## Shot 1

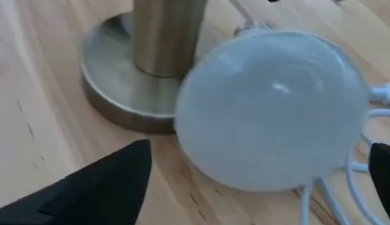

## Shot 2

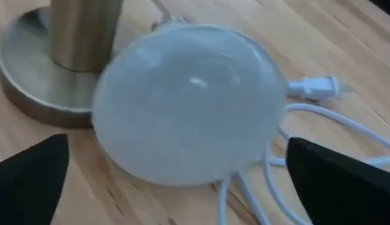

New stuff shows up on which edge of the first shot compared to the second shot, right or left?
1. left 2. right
1
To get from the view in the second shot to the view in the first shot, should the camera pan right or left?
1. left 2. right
1
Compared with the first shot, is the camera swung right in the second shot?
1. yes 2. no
1
